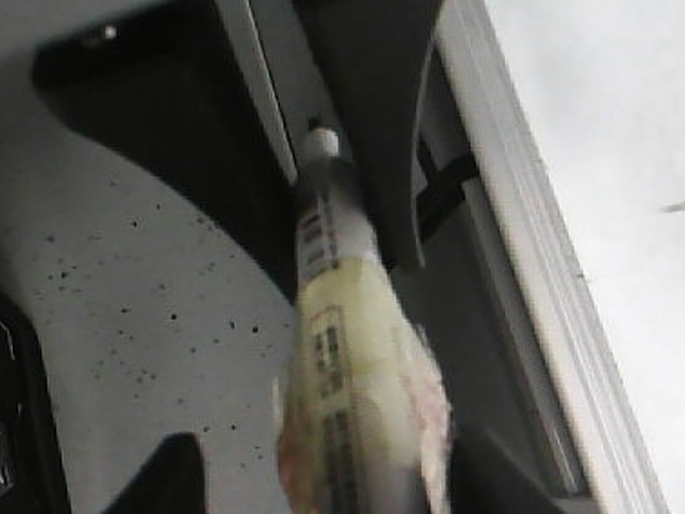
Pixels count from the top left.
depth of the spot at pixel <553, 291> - 29 centimeters
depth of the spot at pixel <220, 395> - 109 centimeters
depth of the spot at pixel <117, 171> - 115 centimeters
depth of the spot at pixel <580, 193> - 28 centimeters
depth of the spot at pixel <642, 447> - 27 centimeters
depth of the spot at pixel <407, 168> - 15 centimeters
